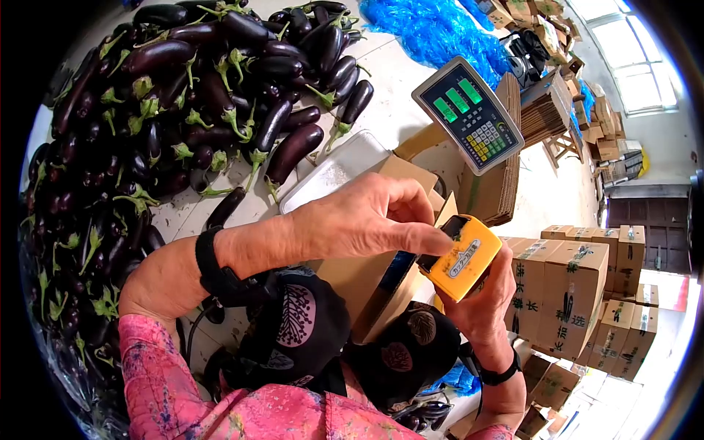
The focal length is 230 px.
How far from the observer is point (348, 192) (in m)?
0.173

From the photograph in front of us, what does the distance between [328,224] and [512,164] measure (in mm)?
474

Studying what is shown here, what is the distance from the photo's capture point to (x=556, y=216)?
1.232 metres

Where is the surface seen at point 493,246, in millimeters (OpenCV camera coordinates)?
(107, 16, 161)

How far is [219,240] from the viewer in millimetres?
153

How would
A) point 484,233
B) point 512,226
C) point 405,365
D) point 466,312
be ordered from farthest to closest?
1. point 512,226
2. point 405,365
3. point 466,312
4. point 484,233

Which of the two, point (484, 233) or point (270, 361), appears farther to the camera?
point (270, 361)

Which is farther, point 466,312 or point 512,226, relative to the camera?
point 512,226

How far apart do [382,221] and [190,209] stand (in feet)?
2.000

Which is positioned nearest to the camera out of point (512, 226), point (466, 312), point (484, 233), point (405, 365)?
point (484, 233)

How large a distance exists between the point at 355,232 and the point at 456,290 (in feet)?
0.303

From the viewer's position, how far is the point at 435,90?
1.252 ft

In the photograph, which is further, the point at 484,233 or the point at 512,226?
the point at 512,226

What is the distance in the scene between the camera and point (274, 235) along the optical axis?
0.519 feet

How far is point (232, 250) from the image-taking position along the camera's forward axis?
15.4cm

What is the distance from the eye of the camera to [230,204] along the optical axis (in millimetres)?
524

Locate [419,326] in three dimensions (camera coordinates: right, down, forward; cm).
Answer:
(8.1, 14.1, 29.0)

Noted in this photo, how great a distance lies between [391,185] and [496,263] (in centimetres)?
12.6

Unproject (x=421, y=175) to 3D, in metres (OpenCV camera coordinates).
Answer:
(0.090, -0.078, 0.328)

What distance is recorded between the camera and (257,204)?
57.1cm

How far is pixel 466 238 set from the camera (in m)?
0.168

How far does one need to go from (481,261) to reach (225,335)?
0.675m

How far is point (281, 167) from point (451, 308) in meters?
0.506
